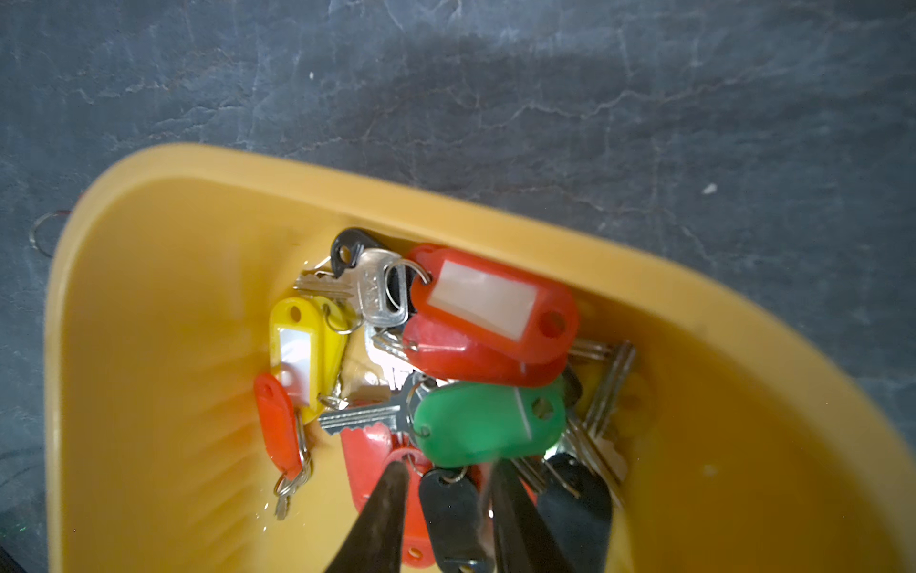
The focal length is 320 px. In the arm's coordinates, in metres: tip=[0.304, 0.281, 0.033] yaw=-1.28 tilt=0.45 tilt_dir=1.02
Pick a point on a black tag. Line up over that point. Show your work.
Black tag: pixel (449, 516)
Spot straight below the gripper: (455, 458)
Gap right in the image ≈ -0.003 m
Gap up in the image ≈ -0.024 m
Image right, in the arm's axes = (cos(yaw), sin(yaw)) = (cos(-1.28), sin(-1.28)) = (0.287, -0.958)
Image up, in the arm's axes = (-sin(yaw), cos(yaw)) = (0.958, 0.287)
Move = gap right × image right + gap up × image up = -0.003 × (0.287, -0.958) + (-0.024) × (0.958, 0.287) = (-0.024, -0.004) m
Goal = tip + move = (0.304, 0.281) + (-0.024, -0.004) = (0.280, 0.277) m
Distance to move = √((-0.024)² + (-0.004)²) = 0.024 m
Lined up already (within 0.02 m)? 0.024 ≥ 0.02, so no
